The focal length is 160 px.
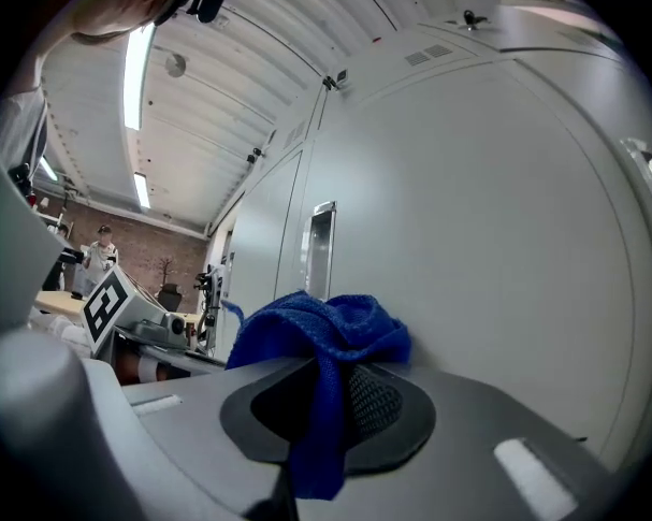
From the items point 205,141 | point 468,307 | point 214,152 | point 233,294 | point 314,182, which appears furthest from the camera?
point 214,152

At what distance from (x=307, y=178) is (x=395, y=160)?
0.405 feet

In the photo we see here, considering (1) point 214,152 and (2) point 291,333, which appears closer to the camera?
(2) point 291,333

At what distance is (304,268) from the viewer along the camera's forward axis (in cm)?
16.1

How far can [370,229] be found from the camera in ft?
0.39

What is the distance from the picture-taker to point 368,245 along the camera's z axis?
4.62 inches

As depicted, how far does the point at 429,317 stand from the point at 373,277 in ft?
0.14

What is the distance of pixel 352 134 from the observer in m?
0.17

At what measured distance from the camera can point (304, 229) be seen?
0.586 feet

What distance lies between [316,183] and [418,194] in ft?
0.42

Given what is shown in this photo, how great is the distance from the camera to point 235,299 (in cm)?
28.5

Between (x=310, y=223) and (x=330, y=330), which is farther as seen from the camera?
(x=310, y=223)

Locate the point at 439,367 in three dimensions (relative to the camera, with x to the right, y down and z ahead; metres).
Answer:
(0.061, 0.057, 0.065)

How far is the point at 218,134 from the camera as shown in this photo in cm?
148.8

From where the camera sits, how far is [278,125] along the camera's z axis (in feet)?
1.53

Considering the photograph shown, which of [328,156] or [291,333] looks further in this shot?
[328,156]

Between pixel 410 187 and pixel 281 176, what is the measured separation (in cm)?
24.0

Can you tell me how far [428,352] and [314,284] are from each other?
0.10 metres

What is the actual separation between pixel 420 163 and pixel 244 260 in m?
0.31

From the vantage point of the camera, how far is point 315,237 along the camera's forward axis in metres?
0.16

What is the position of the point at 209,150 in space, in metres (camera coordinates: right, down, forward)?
(-1.562, -1.487, 1.695)

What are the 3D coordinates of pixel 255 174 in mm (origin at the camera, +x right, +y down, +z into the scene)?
(-210, -255, 431)

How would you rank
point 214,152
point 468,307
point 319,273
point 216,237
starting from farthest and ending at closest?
point 216,237, point 214,152, point 319,273, point 468,307
